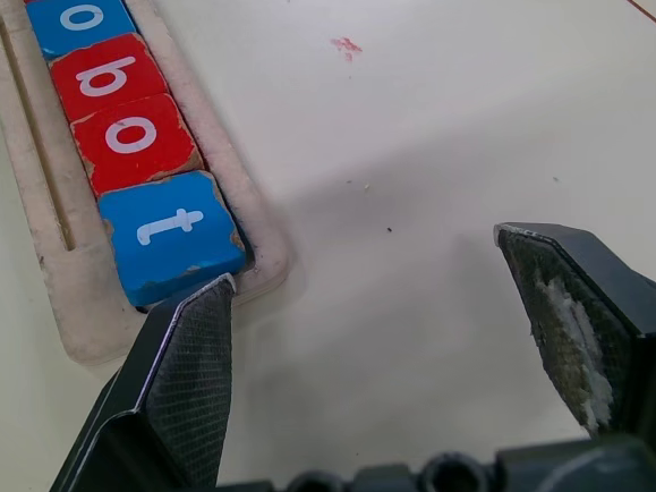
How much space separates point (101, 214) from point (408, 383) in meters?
0.087

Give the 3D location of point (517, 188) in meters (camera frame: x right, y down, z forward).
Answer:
(0.059, -0.018, 0.141)

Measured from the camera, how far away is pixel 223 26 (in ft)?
0.522

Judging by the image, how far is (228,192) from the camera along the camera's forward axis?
0.403 ft

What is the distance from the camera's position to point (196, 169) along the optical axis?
4.72 inches

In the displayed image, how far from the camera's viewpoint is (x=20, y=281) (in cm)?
11.4

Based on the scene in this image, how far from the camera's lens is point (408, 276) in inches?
4.87

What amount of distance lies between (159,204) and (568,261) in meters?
0.091

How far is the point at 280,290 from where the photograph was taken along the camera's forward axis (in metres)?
0.117

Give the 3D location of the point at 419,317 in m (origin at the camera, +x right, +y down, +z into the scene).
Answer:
(0.024, 0.019, 0.119)

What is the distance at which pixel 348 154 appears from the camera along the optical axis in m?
0.141

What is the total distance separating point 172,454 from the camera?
63 mm

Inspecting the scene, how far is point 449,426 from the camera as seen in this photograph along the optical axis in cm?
10.6

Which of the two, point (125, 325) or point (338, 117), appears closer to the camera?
point (125, 325)

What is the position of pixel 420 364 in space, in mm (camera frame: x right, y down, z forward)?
(23, 30, 113)

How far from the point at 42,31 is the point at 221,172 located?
7.6 centimetres

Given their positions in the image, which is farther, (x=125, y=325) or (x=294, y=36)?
(x=294, y=36)

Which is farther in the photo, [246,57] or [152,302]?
[246,57]

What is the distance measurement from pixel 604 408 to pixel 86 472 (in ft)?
0.239

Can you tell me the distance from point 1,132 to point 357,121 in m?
0.111
